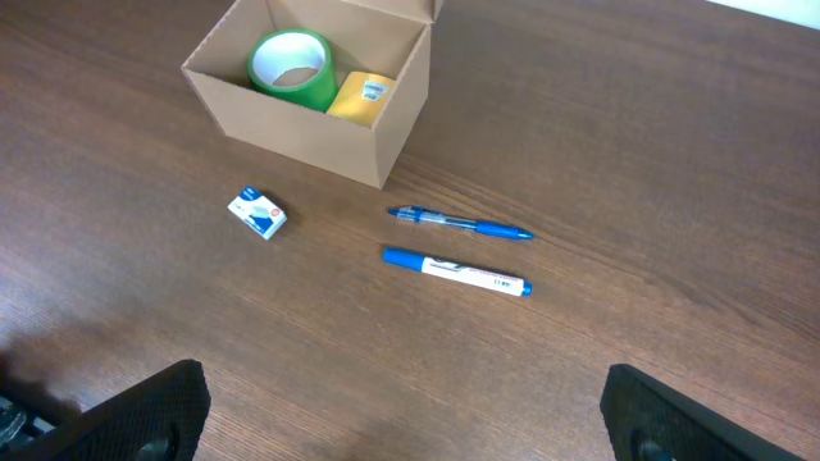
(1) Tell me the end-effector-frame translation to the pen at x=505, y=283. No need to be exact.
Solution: 9 centimeters to the right; 13 centimeters down; 25 centimeters forward.
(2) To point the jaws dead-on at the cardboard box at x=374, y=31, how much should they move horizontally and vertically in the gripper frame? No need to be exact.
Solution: 4 centimeters to the left; 8 centimeters up.
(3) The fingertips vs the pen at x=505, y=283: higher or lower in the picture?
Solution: Lower.
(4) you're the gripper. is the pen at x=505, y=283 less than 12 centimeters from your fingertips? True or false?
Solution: False.
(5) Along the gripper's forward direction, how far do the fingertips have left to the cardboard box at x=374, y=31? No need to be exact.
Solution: Roughly 41 centimeters.
